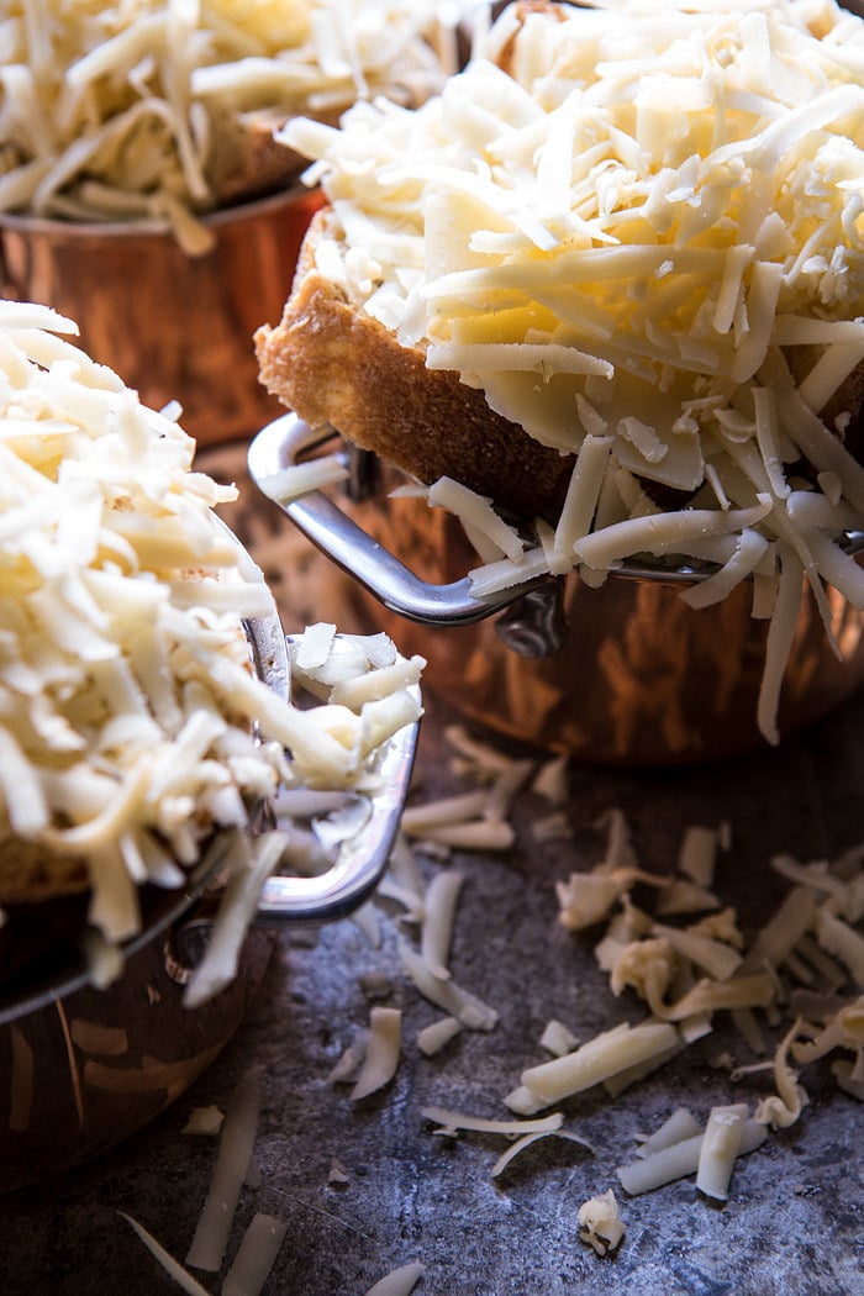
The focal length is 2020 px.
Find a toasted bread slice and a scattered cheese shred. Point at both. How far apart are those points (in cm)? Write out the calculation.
Toasted bread slice: pixel (398, 398), depth ≈ 34.6 cm
Scattered cheese shred: pixel (228, 1174), depth ≈ 33.1 cm
Gap across the image ≈ 13.2 cm
Depth gap = 34.6 - 33.1 = 1.5 cm
Total distance = sqrt(gap across the image^2 + depth gap^2) = sqrt(13.2^2 + 1.5^2) = 13.3 cm
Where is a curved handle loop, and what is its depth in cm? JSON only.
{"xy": [361, 543], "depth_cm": 34.3}
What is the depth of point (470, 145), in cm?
35.8
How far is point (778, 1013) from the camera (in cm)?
35.7
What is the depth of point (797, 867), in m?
0.379
